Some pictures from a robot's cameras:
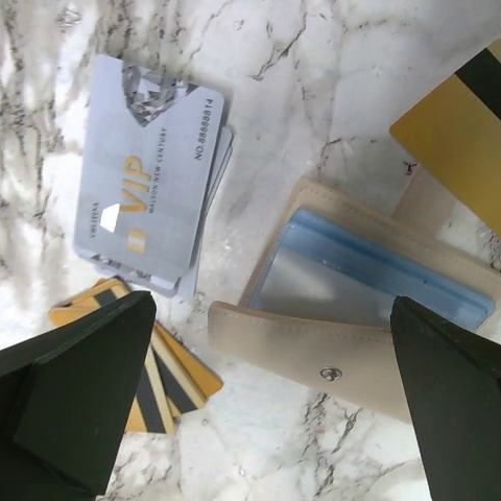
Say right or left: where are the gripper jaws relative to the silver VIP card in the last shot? Right
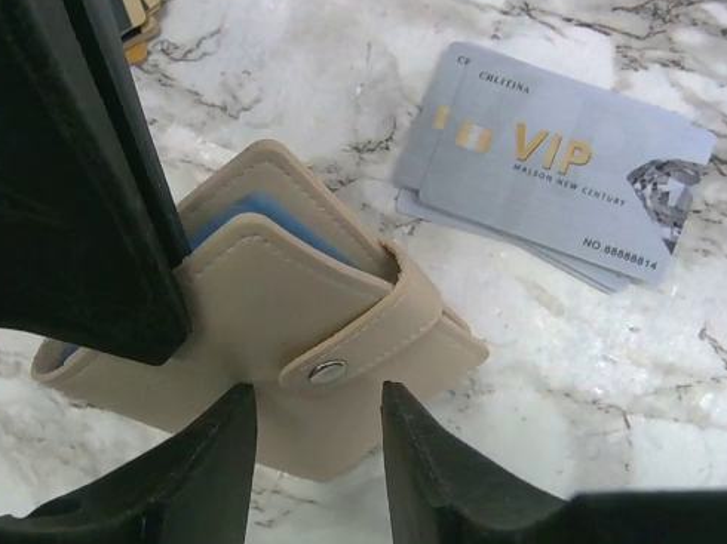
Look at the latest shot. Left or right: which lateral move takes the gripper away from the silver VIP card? Left
